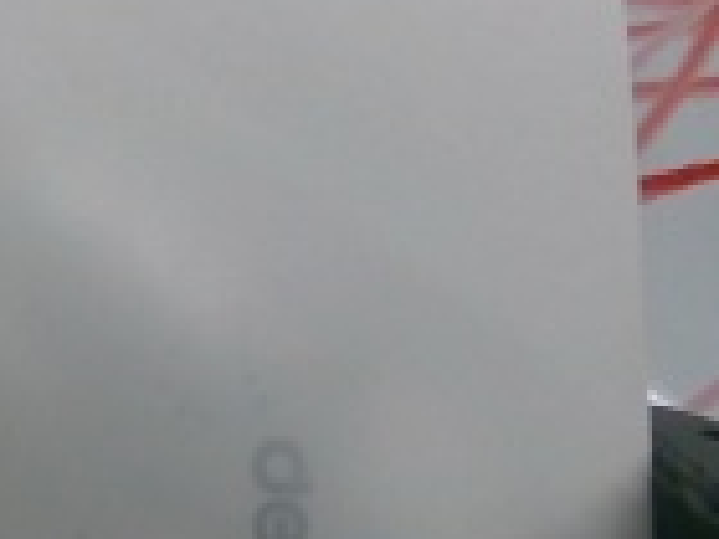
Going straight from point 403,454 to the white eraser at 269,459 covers 1.0 centimeters.
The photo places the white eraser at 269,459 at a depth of 8.5 centimeters.
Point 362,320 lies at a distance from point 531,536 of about 2.1 centimeters.
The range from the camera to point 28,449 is 8.4 centimeters.
